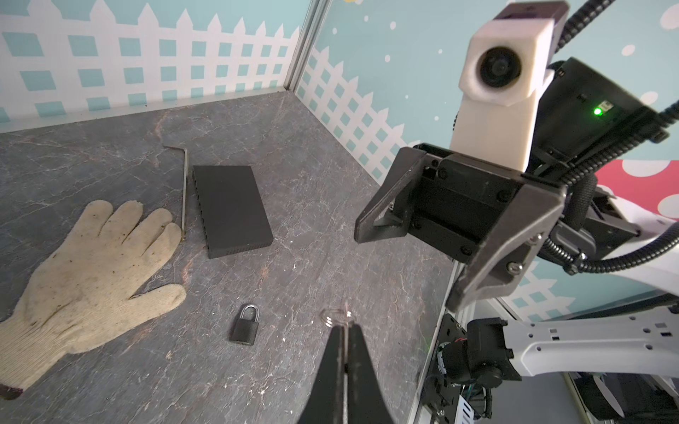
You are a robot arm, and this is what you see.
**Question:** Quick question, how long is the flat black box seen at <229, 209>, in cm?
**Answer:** around 16.2 cm

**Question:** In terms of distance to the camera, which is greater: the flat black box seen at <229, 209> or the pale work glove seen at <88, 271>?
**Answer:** The flat black box, it's more distant.

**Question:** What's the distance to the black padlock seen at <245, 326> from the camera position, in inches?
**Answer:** Close to 13.4 in.

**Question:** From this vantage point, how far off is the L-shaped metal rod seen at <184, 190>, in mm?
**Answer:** It's 407 mm away.

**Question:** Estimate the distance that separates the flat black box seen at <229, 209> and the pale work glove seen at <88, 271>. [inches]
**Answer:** It comes to 7.0 in.

